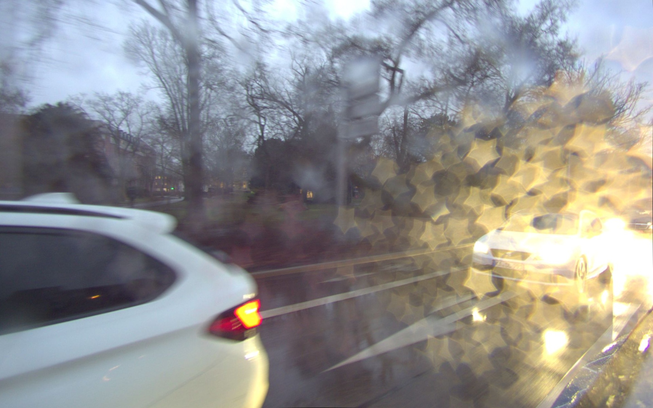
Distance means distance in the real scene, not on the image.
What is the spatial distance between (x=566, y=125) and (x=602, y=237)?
67.2 feet

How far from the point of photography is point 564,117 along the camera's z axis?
874 inches

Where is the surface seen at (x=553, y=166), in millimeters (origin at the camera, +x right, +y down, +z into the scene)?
(17132, -2390, 25018)

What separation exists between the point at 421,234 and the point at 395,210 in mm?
1866

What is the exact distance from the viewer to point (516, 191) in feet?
68.4

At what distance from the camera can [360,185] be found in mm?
18129

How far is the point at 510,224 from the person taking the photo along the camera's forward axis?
6588 millimetres

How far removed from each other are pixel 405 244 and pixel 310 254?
3.93 meters

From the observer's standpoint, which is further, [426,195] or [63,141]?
[63,141]

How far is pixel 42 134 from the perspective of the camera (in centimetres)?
3279

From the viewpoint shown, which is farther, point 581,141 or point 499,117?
point 581,141

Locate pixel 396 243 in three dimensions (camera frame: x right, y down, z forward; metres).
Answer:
(2.32, 1.31, 10.53)

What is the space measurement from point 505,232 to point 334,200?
46.4 meters

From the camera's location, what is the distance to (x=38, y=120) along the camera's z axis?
34394 mm

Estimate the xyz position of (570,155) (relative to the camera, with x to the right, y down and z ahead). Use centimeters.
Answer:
(1934, -334, 2630)

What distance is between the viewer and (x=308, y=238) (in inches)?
358

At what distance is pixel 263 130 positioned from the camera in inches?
1715

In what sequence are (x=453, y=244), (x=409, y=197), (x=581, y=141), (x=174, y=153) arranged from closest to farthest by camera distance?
1. (x=453, y=244)
2. (x=409, y=197)
3. (x=581, y=141)
4. (x=174, y=153)

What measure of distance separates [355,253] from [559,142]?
22.9 m

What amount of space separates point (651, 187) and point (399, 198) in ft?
207

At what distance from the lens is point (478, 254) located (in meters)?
6.59

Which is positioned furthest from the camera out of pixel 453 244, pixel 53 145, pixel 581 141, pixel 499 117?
pixel 53 145

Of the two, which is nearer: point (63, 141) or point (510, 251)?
point (510, 251)
